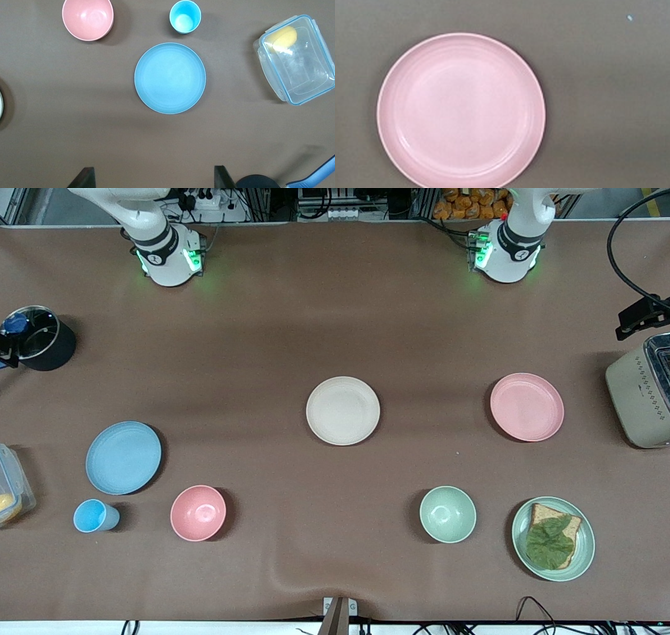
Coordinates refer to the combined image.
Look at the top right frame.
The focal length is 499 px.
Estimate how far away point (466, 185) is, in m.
0.620
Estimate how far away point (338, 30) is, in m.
0.593
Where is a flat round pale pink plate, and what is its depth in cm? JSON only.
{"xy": [461, 115], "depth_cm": 61.1}
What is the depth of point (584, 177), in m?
0.630
